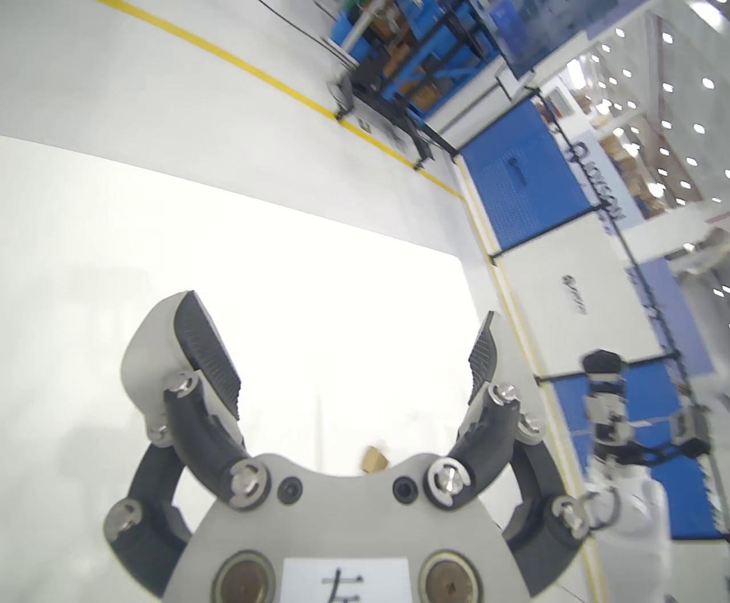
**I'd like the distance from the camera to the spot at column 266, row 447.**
0.31 meters

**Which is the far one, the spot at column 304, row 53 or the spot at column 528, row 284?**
the spot at column 528, row 284

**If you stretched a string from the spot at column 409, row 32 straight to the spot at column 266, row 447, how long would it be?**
3.30 meters

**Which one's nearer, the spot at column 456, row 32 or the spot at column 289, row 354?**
the spot at column 289, row 354

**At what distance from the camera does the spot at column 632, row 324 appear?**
2.27 meters

